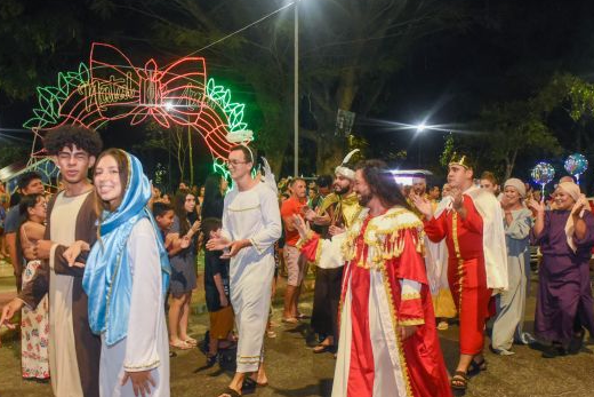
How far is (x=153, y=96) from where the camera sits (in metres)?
14.4

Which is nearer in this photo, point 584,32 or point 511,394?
point 511,394

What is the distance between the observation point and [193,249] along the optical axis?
727 centimetres

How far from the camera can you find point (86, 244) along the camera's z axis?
3.60 metres

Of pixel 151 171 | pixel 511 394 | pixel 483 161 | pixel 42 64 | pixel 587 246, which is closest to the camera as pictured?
pixel 511 394

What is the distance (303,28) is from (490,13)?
645cm

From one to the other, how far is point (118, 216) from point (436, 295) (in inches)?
219

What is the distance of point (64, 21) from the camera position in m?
18.0

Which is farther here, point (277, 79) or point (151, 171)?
point (151, 171)

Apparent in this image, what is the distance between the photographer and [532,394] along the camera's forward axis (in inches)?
210

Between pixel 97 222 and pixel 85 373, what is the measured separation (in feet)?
2.87

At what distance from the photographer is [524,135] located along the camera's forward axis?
71.9 feet

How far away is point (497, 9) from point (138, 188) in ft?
66.2

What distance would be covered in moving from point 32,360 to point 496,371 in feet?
14.2

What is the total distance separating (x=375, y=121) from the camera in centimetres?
3071

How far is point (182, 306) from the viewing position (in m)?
7.26

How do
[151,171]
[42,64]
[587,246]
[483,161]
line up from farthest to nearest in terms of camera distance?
1. [151,171]
2. [483,161]
3. [42,64]
4. [587,246]

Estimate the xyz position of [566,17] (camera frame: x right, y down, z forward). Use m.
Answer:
(9.44, -6.32, 21.70)

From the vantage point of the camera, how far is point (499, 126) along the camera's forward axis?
900 inches

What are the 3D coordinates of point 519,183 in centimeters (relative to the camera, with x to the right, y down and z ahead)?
(271, -18, 746)

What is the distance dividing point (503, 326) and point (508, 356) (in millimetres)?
331

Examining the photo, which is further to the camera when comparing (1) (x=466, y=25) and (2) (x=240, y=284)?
(1) (x=466, y=25)

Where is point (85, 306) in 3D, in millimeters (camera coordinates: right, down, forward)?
(-1213, 619, 3623)
